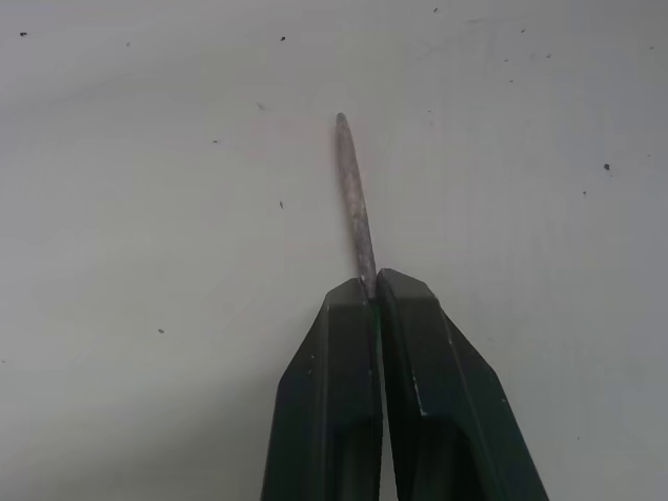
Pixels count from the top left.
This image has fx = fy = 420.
(1) How far does the surface at 305,308 sit from the surface at 532,343 (inches)?
Solution: 2.2 in.
(2) The surface at 457,24: less than 7 in from camera?
Solution: Yes.
(3) Camera distance of the surface at 532,343 (inches)?
Solution: 3.9 in.
